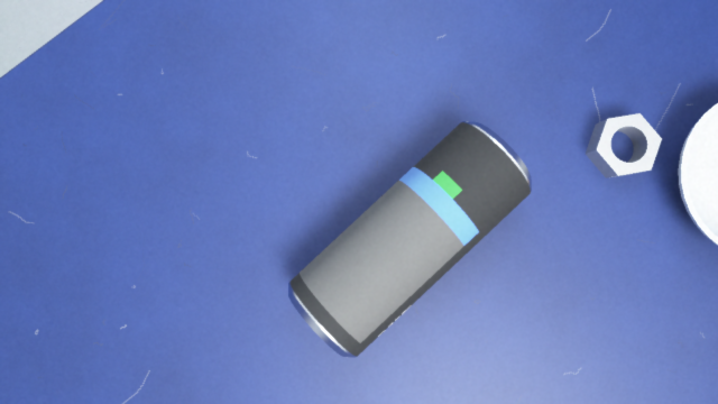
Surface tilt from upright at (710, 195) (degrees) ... 89
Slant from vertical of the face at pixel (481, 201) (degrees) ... 68
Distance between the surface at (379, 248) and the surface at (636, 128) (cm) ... 16.3
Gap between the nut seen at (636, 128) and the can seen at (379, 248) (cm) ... 4.5
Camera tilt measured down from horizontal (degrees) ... 87
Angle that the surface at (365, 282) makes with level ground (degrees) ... 2
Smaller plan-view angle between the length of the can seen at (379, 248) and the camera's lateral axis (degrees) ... 43
